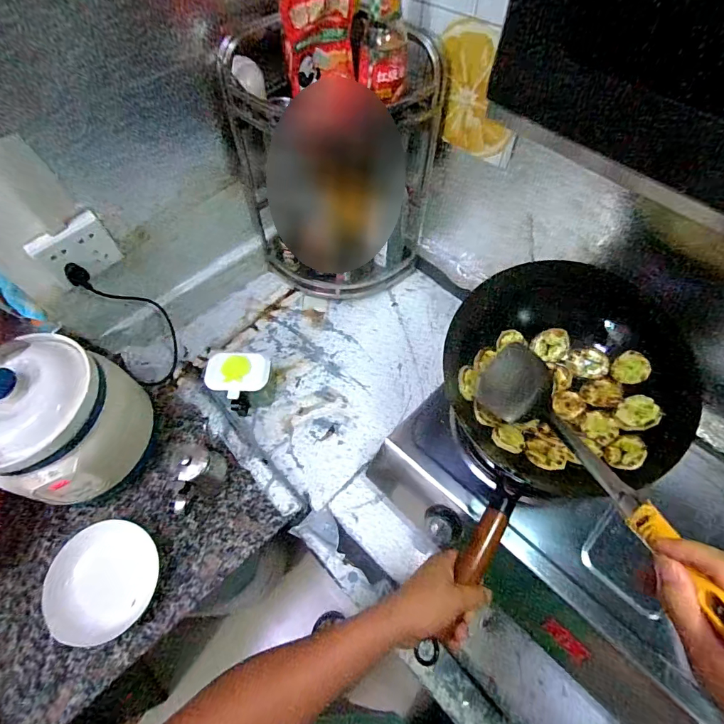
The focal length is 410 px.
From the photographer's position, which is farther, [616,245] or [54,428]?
[616,245]

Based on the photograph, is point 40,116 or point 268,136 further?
point 268,136

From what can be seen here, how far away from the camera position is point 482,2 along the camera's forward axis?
1.825 feet

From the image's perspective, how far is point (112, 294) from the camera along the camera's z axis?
71.4 cm

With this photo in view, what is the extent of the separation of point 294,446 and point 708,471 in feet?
2.118

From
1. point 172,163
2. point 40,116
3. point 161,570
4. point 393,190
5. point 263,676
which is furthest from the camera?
point 393,190

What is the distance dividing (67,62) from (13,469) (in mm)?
522

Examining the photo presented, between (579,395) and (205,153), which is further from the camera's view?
(205,153)

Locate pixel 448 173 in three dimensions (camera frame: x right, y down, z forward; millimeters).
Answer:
(152, -335, 761)

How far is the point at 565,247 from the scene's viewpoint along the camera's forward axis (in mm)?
669

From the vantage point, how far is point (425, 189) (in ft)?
2.575

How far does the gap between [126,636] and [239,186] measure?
775mm

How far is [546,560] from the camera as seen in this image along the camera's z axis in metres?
0.545

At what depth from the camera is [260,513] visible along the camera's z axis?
0.664 m

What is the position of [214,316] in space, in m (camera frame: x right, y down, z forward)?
(-0.313, -0.092, 0.858)

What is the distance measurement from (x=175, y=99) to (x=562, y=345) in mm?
696

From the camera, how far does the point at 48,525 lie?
2.134 feet

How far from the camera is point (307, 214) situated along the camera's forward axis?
845mm

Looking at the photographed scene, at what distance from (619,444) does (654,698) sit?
340 mm

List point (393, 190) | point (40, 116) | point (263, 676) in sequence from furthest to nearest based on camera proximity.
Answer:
point (393, 190) > point (40, 116) > point (263, 676)

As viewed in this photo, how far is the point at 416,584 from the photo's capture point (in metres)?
0.418

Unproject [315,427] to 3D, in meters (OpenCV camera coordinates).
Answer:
(-0.090, 0.127, 0.762)

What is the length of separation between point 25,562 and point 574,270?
96.5cm
